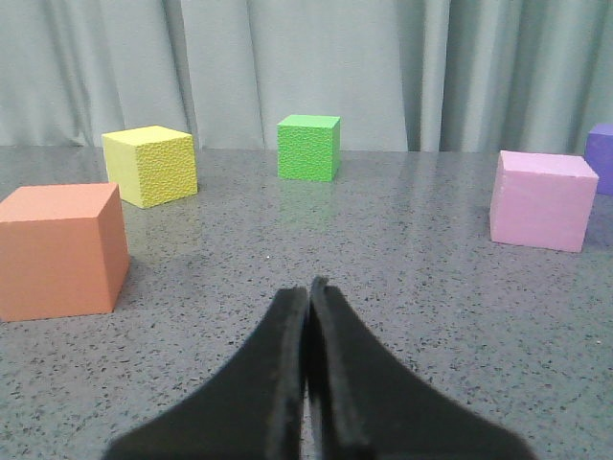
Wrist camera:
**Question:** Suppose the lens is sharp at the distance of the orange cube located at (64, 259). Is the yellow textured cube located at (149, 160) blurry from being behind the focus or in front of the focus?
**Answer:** behind the focus

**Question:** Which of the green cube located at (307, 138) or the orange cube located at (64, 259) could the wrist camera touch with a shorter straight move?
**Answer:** the orange cube

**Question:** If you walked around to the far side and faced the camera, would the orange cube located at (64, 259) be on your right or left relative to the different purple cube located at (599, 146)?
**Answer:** right

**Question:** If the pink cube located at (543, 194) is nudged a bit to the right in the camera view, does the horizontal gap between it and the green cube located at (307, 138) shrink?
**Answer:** no

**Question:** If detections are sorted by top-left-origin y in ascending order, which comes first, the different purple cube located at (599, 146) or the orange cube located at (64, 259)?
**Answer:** the different purple cube

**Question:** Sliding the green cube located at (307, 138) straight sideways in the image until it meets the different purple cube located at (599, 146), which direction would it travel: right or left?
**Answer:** right

